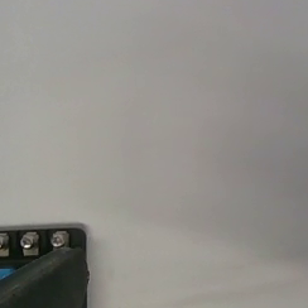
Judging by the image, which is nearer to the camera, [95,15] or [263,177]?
[263,177]

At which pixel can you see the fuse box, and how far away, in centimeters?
(18, 255), 24.5 centimeters

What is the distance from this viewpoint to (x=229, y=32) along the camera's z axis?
0.793ft

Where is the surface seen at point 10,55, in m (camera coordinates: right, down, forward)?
(-0.071, -0.049, 0.272)

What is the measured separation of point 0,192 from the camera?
260 mm

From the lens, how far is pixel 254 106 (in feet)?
0.760

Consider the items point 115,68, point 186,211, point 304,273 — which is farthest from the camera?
point 115,68

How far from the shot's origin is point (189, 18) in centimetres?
24.8

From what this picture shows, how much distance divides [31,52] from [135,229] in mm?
106

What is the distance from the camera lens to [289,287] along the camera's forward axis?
21.3cm

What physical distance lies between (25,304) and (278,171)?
0.143 metres

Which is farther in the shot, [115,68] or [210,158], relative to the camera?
[115,68]

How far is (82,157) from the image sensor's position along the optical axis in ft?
0.824

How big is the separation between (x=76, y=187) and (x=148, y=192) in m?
0.036

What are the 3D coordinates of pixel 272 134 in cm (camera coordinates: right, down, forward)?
(5.5, -0.9, 22.7)

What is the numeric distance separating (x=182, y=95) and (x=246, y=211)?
6.4 centimetres

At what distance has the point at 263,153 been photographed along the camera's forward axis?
8.93 inches

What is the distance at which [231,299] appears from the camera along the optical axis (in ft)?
0.719
